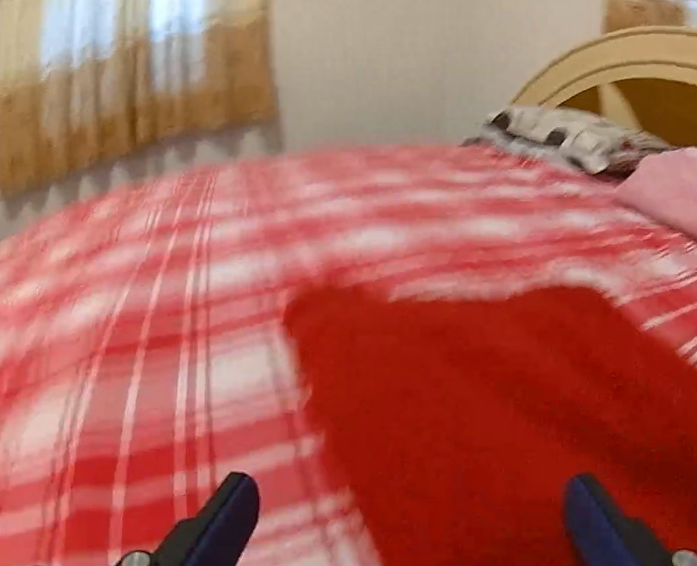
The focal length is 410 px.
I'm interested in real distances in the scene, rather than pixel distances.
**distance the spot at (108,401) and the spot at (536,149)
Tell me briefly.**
roughly 118 cm

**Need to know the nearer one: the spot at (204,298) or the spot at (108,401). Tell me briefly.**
The spot at (108,401) is in front.

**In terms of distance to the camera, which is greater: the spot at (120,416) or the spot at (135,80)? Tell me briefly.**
The spot at (135,80) lies farther out.

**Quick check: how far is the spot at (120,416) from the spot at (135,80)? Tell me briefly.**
That's roughly 195 cm.

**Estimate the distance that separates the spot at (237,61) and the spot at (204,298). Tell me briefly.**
Somewhere around 180 cm.

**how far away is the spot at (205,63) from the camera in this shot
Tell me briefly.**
Roughly 169 cm.

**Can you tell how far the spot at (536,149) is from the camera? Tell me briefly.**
Somewhere near 106 cm.

